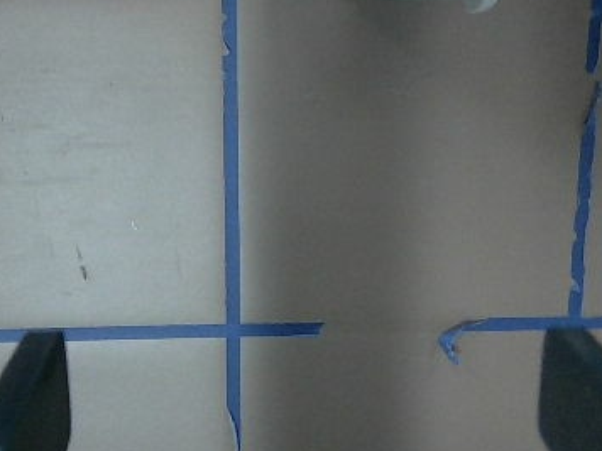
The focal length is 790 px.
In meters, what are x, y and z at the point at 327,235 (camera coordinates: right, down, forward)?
(0.018, 0.007, 0.549)

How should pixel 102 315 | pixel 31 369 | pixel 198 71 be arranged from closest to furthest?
pixel 31 369, pixel 198 71, pixel 102 315

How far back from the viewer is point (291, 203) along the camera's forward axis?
0.541m

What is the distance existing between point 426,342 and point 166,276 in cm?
19.0

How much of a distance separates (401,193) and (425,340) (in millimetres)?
109

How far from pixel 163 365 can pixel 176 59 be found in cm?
21.6

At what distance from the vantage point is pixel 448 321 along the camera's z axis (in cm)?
57.3

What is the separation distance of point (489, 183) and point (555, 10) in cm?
12.1

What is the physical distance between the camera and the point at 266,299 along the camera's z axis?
0.558 m

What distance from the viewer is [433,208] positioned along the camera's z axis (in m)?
0.550

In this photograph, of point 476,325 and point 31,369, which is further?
point 476,325

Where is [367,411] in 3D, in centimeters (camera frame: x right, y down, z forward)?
(4.7, 13.3, 58.7)

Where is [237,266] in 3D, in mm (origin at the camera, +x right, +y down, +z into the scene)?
(-44, 28, 550)

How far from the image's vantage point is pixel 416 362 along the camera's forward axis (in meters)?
0.580

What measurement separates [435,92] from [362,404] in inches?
9.01

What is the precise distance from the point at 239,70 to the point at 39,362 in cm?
40.5

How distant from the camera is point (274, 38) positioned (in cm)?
51.0

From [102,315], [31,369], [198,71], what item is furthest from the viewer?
[102,315]

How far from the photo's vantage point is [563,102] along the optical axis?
1.765 ft

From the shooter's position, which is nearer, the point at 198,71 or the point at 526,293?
the point at 198,71

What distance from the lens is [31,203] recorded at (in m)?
0.526

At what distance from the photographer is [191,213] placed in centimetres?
53.7

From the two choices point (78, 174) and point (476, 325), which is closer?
point (78, 174)
